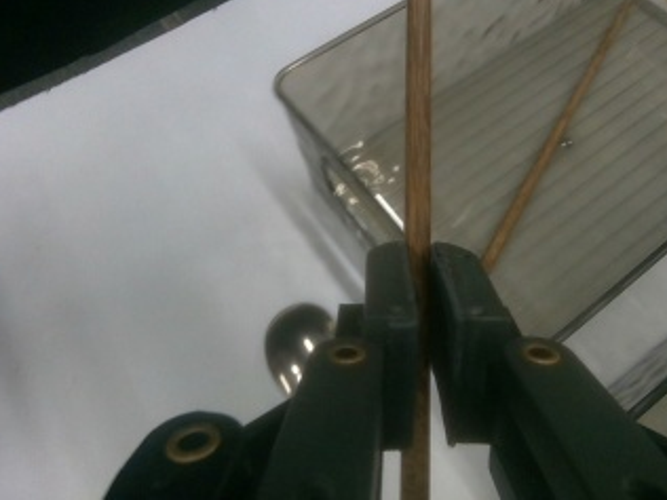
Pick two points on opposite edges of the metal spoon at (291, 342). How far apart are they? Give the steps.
True size ≈ 3.8 cm
Edge pixels: (272, 372), (315, 307)
Size in pixels = sqrt((315 - 272)^2 + (372 - 307)^2) = 78 px
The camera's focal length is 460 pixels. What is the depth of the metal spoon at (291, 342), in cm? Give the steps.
Depth = focal length * true size / size in pixels = 460 * 3.8 / 78 = 22.4 cm
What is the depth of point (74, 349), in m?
0.23
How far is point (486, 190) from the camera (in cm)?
25.2
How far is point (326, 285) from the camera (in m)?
0.24
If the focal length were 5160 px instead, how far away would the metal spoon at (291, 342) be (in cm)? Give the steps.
Depth = focal length * true size / size in pixels = 5160 * 3.8 / 78 = 251.4 cm
